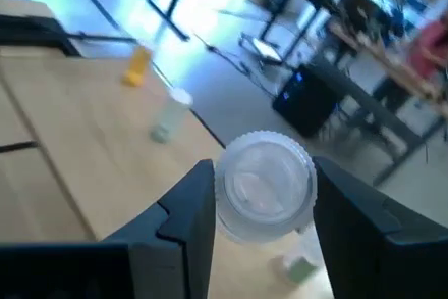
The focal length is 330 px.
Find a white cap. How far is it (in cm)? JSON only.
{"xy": [264, 185], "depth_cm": 9.8}
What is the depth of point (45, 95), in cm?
33.7
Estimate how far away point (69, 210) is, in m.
0.414
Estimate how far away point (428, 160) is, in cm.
366.7
